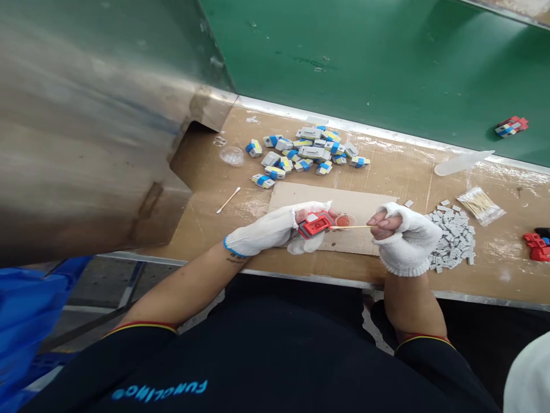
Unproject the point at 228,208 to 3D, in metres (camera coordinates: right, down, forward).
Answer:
(-0.079, 0.005, 0.349)

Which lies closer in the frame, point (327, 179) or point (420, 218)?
point (420, 218)

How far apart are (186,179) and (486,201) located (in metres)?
0.591

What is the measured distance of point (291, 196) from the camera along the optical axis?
1.101ft

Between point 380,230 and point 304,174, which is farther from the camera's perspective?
point 304,174

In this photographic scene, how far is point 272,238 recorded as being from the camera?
0.234 meters

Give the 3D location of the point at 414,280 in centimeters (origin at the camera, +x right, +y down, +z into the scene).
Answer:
(19.3, 14.0, 21.2)

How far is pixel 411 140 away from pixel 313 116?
0.730ft

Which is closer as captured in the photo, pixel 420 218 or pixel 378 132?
pixel 420 218

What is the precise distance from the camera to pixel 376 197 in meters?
0.318

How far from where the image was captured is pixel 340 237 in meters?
0.311

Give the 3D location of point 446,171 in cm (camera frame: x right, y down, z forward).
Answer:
(34.4, -9.7, 29.5)

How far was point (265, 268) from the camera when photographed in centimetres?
32.6

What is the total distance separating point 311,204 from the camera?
0.786 feet

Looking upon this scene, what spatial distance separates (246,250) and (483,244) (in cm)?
47.1

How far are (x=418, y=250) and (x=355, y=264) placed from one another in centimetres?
15.9

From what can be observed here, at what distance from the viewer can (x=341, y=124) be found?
35.6 centimetres

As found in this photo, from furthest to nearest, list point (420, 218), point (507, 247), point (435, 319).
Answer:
point (507, 247)
point (435, 319)
point (420, 218)

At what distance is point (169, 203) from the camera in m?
0.317

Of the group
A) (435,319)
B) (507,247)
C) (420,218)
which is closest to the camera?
(420,218)

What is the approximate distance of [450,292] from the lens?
0.280 m

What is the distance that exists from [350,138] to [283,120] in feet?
0.469

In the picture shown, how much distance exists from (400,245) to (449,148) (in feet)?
1.238
